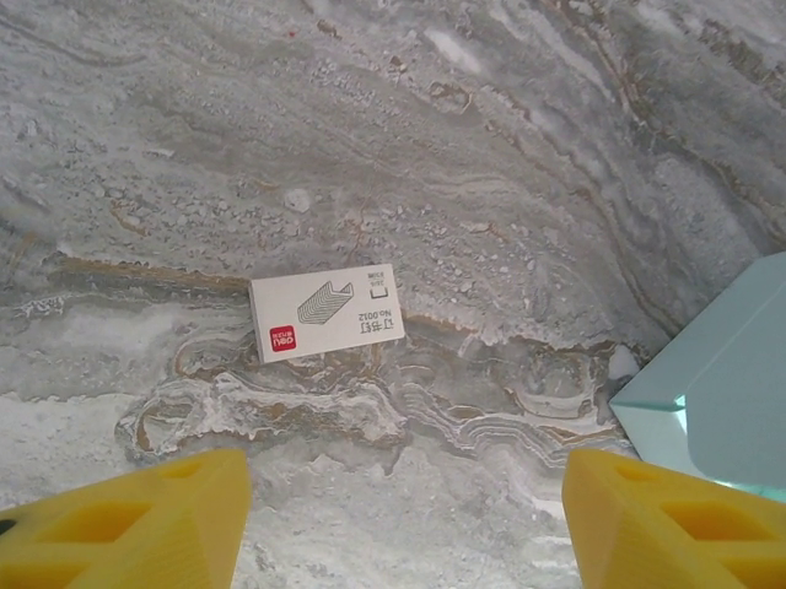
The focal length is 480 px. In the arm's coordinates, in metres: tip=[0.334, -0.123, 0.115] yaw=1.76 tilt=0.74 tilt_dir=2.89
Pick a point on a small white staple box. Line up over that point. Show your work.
Small white staple box: at (334, 309)
Going straight down, the gripper lands at: (310, 437)
Gap right in the picture ≈ 0.004 m
Gap up in the picture ≈ 0.048 m
Picture right, in the arm's axes = (cos(yaw), sin(yaw)) = (cos(1.76), sin(1.76)) = (-0.188, 0.982)
Picture up, in the arm's axes = (-sin(yaw), cos(yaw)) = (-0.982, -0.188)
Move = gap right · picture right + gap up · picture up = 0.004 · (-0.188, 0.982) + 0.048 · (-0.982, -0.188) = (-0.048, -0.005) m
New position = tip + move = (0.334, -0.123) + (-0.048, -0.005) = (0.286, -0.128) m
Length of the move = √((-0.048)² + (-0.005)²) = 0.048 m
Already lined up (within 0.02 m)? 0.048 ≥ 0.02, so no
